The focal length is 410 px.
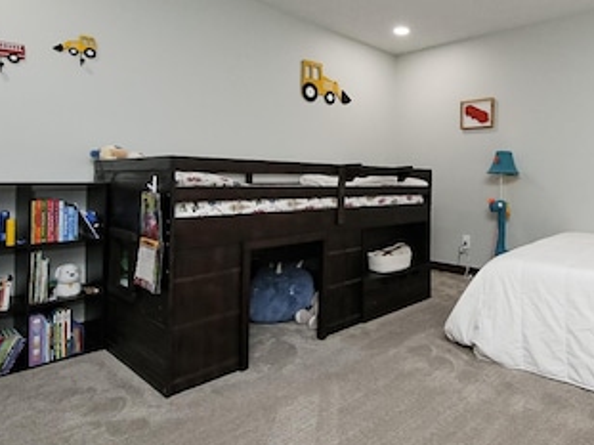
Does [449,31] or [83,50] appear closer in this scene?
[83,50]

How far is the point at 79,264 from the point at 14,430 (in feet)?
3.60

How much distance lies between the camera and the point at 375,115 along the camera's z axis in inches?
173

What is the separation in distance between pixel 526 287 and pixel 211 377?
5.44 ft

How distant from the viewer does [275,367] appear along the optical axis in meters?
2.42

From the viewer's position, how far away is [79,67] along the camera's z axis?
294cm

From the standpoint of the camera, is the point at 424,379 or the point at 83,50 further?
the point at 83,50

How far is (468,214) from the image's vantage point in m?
3.89

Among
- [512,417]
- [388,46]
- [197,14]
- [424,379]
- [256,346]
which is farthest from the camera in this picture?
[388,46]

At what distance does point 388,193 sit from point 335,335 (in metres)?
1.04

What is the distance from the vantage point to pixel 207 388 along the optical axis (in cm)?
228

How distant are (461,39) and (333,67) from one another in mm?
1345

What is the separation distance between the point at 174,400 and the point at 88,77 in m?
2.00

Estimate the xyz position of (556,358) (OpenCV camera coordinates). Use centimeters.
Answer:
(131, 69, 186)

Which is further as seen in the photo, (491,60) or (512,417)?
(491,60)

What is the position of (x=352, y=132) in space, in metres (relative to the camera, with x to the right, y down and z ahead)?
(0.63, -0.95, 4.25)

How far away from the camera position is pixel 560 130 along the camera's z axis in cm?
306

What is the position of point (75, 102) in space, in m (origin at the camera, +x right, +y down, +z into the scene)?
(-1.23, -0.76, 2.96)

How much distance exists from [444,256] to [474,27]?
2.33m

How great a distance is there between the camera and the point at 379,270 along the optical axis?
296cm

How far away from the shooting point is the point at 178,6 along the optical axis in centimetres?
319

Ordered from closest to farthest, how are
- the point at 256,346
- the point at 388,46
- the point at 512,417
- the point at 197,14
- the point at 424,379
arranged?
1. the point at 512,417
2. the point at 424,379
3. the point at 256,346
4. the point at 197,14
5. the point at 388,46

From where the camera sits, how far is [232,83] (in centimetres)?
347
